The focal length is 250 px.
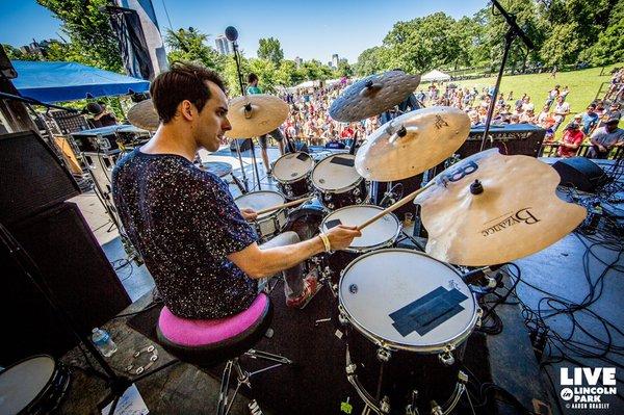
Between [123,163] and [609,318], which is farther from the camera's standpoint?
[609,318]

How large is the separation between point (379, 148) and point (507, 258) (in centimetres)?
122

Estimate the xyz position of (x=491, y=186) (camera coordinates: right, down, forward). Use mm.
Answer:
(831, -96, 1144)

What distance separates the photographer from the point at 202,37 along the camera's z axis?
17.9 meters

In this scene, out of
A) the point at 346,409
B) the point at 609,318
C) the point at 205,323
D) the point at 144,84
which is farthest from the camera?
the point at 144,84

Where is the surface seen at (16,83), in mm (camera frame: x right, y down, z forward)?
(-4402, -1841, 3674)

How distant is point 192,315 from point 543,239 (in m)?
1.57

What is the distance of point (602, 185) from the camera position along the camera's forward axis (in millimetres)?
4156

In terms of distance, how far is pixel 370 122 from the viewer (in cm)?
943

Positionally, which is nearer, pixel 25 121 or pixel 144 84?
pixel 25 121

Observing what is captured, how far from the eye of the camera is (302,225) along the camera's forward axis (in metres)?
2.75

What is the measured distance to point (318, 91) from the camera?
25938 millimetres

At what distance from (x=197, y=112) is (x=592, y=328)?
136 inches

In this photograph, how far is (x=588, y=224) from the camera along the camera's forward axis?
3373 mm

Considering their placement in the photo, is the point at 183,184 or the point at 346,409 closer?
the point at 183,184

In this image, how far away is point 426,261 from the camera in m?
1.55

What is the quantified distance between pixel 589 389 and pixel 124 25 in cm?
784

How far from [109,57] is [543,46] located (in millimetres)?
41996

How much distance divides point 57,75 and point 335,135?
312 inches

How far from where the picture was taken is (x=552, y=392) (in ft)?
5.70

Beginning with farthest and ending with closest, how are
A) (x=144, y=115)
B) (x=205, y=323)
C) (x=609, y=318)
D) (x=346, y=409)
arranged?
(x=144, y=115) → (x=609, y=318) → (x=346, y=409) → (x=205, y=323)

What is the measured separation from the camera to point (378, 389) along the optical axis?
1.30 meters

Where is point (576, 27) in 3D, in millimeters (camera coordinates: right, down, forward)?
(27601, -18762, 25750)
